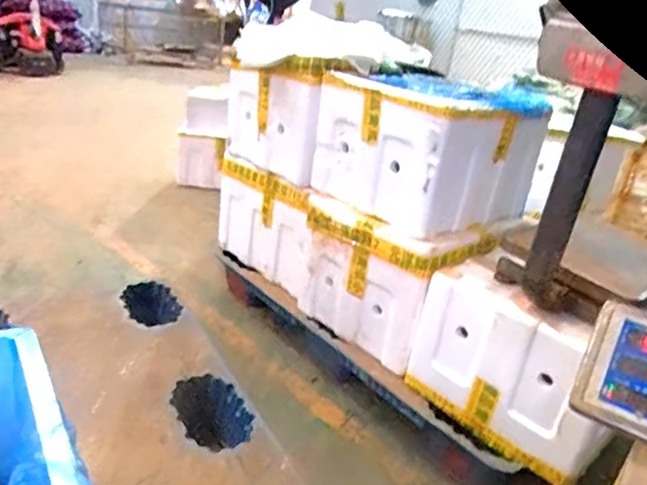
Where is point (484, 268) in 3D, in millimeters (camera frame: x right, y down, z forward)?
(375, 59, 1250)

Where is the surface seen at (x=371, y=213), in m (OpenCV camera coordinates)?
(0.116, -0.069, 1.307)

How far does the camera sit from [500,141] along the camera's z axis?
1.239 m

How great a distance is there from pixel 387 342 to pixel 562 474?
1.525 feet

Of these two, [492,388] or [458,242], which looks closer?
[492,388]

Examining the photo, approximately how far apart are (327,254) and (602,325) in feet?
2.624

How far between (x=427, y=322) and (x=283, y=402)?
430 mm

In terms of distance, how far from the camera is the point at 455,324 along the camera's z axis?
3.847 feet

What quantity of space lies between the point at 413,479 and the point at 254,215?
89.6cm

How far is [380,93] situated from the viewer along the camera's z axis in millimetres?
1245

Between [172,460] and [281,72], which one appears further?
[281,72]

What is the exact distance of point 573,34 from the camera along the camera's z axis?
0.823 m

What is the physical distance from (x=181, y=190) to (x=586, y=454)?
222.5 cm

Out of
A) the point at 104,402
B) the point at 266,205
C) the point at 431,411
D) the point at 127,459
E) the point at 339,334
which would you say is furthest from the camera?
the point at 266,205

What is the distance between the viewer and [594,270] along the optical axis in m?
1.068

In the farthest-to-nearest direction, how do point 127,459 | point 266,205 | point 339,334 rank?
1. point 266,205
2. point 339,334
3. point 127,459

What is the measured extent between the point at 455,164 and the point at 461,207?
0.139 meters

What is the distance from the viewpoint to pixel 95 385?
111.8 centimetres

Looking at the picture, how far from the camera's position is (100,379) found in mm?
1137

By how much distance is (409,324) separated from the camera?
1.280 meters

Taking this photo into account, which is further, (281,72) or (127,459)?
(281,72)

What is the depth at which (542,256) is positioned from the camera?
3.286ft

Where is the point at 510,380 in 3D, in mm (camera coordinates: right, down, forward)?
(376, 278, 1081)
